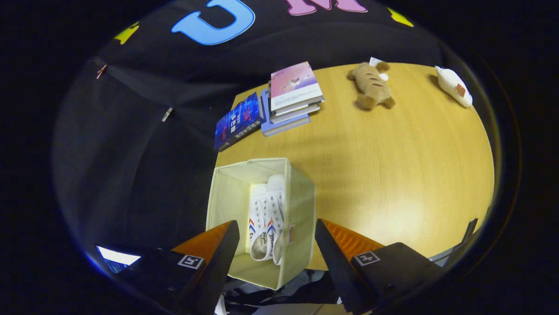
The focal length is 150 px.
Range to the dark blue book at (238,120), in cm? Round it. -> Roughly 58 centimetres.
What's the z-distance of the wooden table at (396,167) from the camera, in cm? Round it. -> Roughly 31 centimetres.
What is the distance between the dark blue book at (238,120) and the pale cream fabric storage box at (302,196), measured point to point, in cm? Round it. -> Roughly 44 centimetres.
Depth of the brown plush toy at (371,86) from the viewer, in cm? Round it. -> Roughly 36 centimetres.
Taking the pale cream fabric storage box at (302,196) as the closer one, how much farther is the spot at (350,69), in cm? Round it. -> Roughly 22 centimetres.
